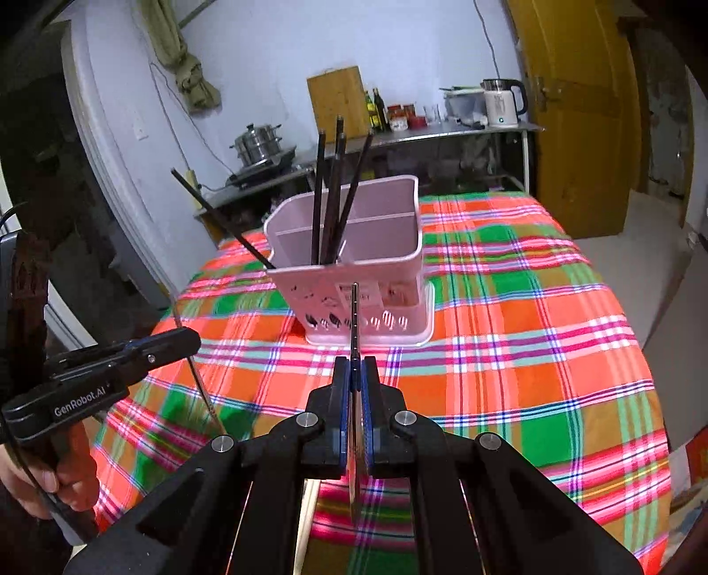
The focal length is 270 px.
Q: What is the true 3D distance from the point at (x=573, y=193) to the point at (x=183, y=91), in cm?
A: 238.3 cm
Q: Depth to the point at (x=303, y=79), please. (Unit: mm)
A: 1186 mm
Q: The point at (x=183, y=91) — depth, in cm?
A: 106.9 cm
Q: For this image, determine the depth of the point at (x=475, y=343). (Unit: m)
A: 0.244 m
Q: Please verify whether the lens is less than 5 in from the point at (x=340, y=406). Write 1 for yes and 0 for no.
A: 1
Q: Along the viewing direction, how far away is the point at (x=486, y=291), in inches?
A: 11.2 in
